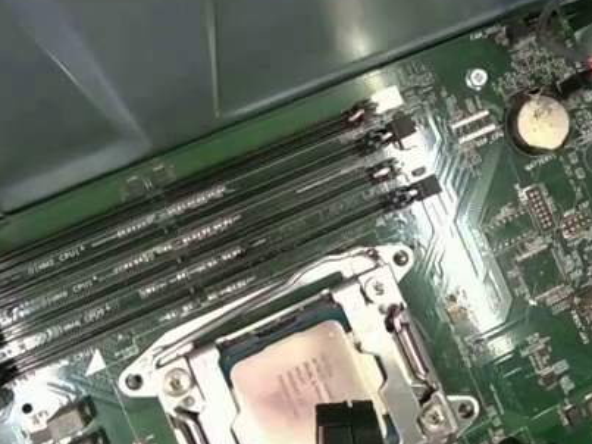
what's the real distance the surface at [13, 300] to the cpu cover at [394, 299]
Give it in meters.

Approx. 0.12 m

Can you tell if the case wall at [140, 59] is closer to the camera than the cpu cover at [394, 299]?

Yes

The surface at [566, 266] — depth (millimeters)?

Approx. 205 mm

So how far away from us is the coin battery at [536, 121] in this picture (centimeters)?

Approx. 20 cm

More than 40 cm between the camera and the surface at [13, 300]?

No

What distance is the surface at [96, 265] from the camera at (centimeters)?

Approx. 18 cm

